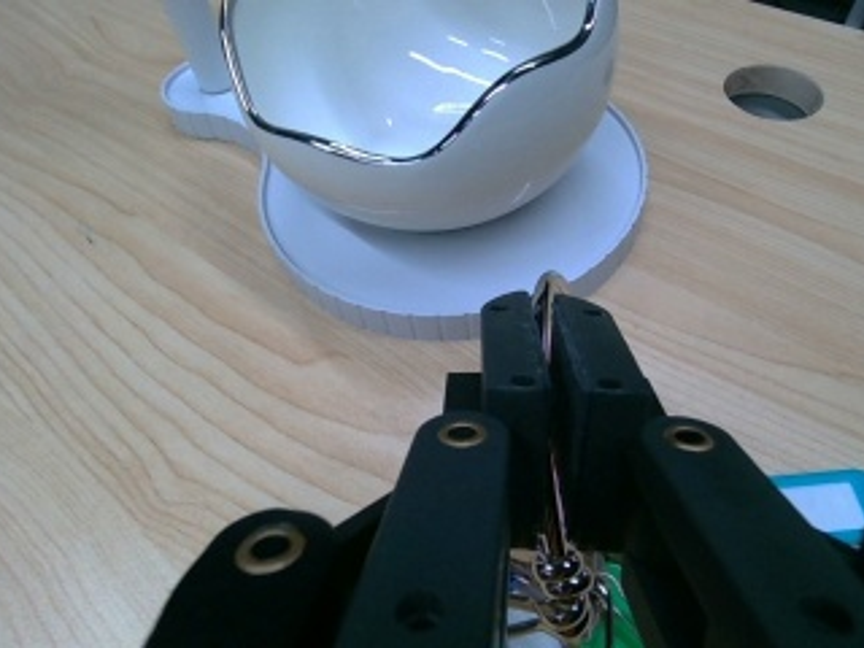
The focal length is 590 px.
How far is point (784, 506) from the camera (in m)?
0.060
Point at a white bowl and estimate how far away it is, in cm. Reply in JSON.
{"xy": [425, 101], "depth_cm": 25.7}
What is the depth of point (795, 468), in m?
0.187
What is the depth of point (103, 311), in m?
0.236
